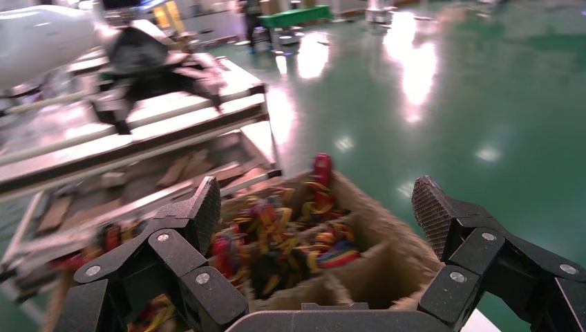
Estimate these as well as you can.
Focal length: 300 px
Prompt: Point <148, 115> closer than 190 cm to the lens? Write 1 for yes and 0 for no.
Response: 1

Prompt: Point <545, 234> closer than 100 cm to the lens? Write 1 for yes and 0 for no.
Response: 0

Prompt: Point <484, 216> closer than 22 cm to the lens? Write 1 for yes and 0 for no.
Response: 1

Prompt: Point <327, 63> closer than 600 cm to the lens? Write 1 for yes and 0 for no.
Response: 1

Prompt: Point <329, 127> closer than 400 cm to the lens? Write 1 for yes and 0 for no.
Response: 1

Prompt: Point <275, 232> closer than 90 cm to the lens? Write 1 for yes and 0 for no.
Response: 1

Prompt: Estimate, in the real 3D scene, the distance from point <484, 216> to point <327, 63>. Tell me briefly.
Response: The distance separating point <484, 216> and point <327, 63> is roughly 395.6 cm.

